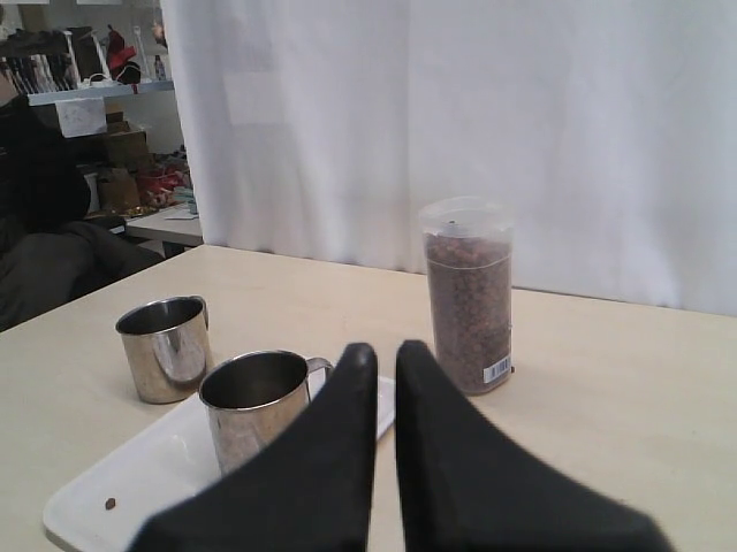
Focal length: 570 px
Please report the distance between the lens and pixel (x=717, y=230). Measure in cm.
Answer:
59.4 cm.
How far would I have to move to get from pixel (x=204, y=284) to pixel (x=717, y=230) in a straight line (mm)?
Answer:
665 mm.
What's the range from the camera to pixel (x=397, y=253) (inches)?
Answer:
32.3 in.
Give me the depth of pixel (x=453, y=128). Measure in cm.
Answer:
70.3 cm.
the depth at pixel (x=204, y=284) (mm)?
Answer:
854 mm.
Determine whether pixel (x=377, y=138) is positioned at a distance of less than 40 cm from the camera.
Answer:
No.
